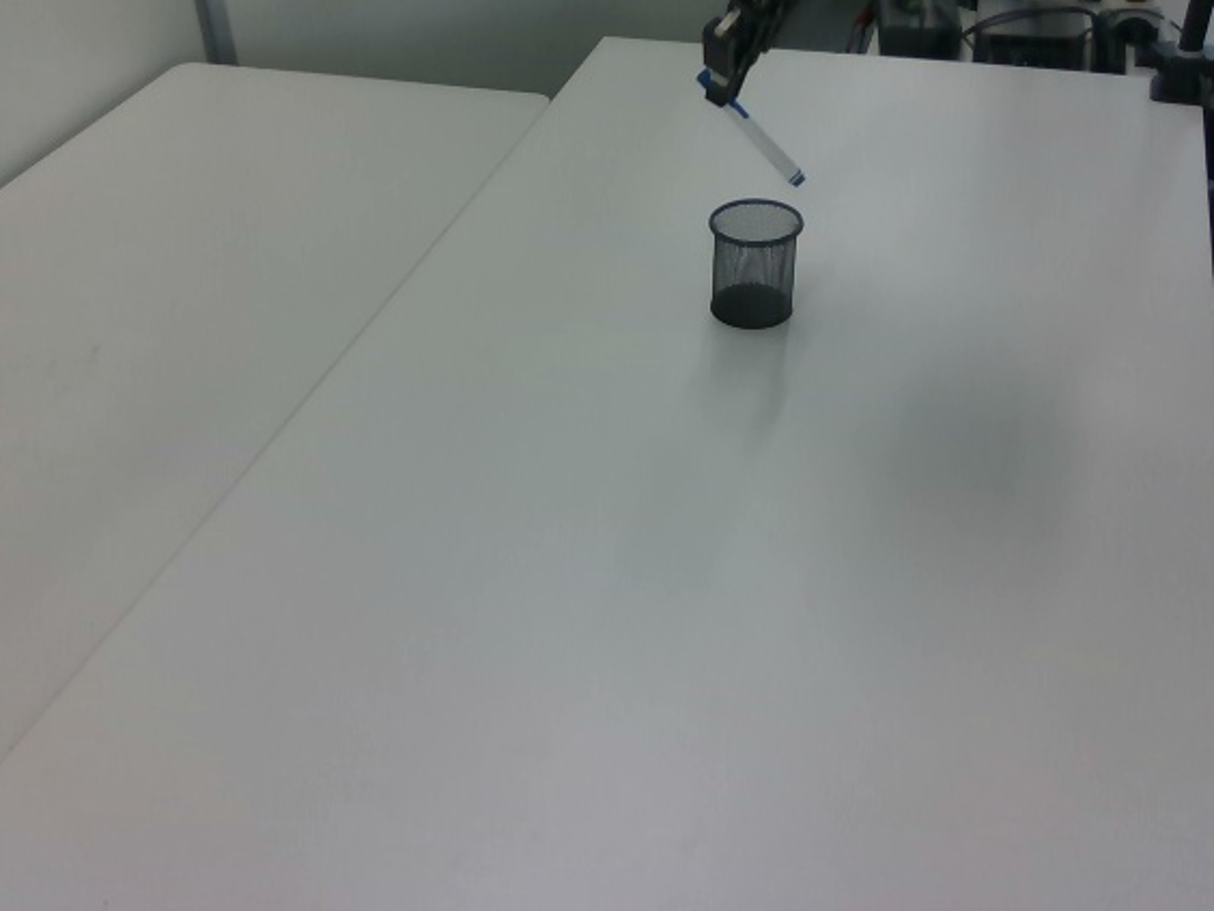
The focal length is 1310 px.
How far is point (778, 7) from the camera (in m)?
1.192
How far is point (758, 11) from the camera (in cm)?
117.6
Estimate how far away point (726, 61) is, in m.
1.185
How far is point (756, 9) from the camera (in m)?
1.169
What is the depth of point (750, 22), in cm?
117.5
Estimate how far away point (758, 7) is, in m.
1.170
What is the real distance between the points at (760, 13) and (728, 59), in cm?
4.8
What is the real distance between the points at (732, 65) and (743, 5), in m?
0.068
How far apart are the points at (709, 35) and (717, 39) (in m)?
0.009
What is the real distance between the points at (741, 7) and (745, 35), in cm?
3.2
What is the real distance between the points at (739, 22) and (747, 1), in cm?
2.0
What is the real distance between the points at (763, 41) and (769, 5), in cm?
4.0
